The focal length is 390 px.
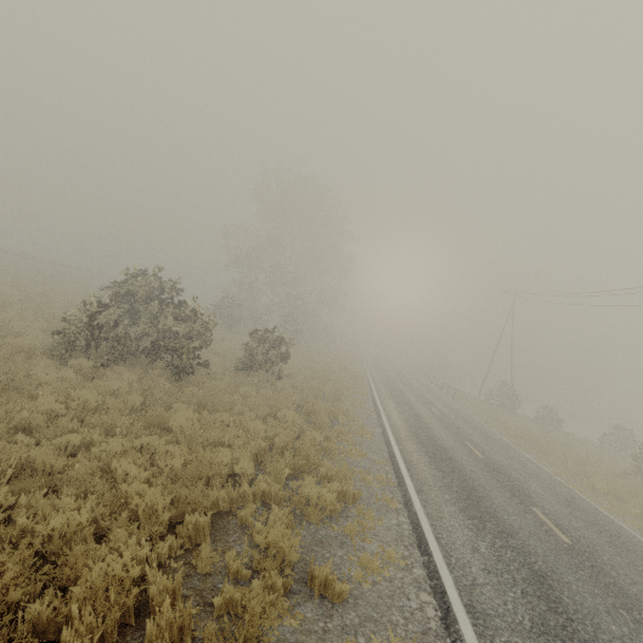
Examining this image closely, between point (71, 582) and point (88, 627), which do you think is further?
point (71, 582)

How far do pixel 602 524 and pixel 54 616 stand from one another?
13.1m

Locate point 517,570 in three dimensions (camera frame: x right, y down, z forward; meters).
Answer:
(3.56, 4.52, 6.77)

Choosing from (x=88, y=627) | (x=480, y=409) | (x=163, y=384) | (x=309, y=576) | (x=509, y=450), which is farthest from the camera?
(x=480, y=409)

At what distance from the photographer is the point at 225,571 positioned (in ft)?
17.1

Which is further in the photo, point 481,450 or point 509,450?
point 509,450

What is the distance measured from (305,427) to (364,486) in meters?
2.92

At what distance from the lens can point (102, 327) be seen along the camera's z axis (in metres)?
12.9

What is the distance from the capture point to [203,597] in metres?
4.72

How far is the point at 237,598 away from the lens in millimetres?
4529

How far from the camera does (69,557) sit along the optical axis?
14.0 feet

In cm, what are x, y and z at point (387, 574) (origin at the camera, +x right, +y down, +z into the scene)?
(105, 399, 602)

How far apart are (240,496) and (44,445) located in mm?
3533

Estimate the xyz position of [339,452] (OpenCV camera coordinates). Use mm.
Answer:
(566, 3832, 11218)

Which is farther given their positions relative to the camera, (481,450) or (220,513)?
(481,450)

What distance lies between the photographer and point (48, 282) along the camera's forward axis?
28.7m

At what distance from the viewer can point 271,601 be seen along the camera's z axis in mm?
4735

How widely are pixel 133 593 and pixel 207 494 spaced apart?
2226 millimetres

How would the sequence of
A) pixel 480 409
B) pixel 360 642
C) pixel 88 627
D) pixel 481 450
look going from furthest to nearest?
1. pixel 480 409
2. pixel 481 450
3. pixel 360 642
4. pixel 88 627

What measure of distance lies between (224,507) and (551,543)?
7.11 metres

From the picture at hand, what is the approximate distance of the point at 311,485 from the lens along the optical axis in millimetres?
7292

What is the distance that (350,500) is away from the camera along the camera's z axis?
8.07 meters
